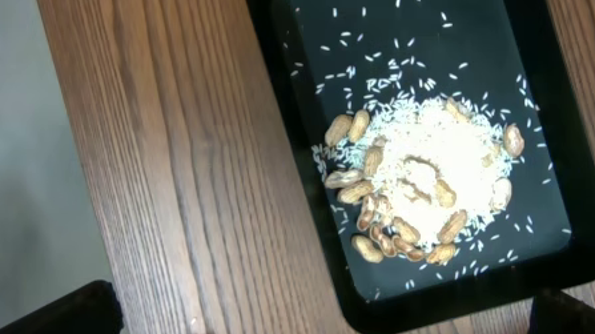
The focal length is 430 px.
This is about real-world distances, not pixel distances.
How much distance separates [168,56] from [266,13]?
84 millimetres

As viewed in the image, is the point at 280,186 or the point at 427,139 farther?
the point at 280,186

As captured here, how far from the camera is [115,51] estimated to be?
0.345m

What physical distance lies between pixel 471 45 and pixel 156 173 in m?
0.259

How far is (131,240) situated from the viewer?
0.354 meters

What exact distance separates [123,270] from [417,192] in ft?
0.785

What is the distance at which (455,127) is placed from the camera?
30.7 centimetres

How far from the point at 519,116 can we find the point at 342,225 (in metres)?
0.153

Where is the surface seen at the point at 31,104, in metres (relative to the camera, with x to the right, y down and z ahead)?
(-0.731, -0.173, 1.229)

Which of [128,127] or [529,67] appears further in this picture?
[128,127]

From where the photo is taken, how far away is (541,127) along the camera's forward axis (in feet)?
0.996

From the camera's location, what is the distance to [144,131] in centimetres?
34.7

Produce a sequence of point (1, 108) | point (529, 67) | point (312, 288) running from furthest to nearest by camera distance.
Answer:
point (1, 108)
point (312, 288)
point (529, 67)

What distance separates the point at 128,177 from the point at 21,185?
109.9 cm

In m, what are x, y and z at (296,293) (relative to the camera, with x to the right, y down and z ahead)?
(0.000, 0.098, 0.339)

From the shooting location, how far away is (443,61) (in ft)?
1.015

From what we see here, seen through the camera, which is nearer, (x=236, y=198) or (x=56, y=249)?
(x=236, y=198)

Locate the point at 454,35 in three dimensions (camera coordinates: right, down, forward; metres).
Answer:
(0.116, -0.097, 0.307)

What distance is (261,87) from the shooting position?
0.332 metres

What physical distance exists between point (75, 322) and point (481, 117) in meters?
0.291

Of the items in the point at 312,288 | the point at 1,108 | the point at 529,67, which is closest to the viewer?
the point at 529,67

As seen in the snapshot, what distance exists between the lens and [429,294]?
32.0 centimetres

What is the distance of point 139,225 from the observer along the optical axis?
353 millimetres
